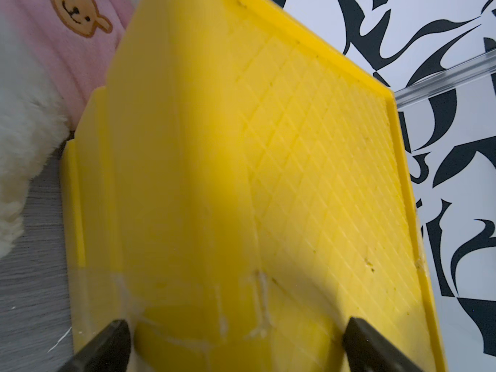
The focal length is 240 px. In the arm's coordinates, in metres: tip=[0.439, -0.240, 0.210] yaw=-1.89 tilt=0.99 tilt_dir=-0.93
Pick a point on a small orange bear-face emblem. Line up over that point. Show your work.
Small orange bear-face emblem: at (74, 4)
Going straight down, the gripper lands at: (233, 333)
Offset right in the image ≈ -0.068 m
Offset up in the image ≈ 0.192 m
Image right, in the arm's axes = (cos(yaw), sin(yaw)) = (cos(-1.89), sin(-1.89)) = (-0.314, -0.949)
Image up, in the arm's axes = (-sin(yaw), cos(yaw)) = (0.949, -0.314)
Move = offset right × image right + offset up × image up = -0.068 × (-0.314, -0.949) + 0.192 × (0.949, -0.314) = (0.204, 0.004) m
New position = tip + move = (0.439, -0.240) + (0.204, 0.004) = (0.643, -0.236) m
Distance to move = √(0.204² + 0.004²) = 0.204 m
Already lined up (within 0.02 m)? 0.204 ≥ 0.02, so no
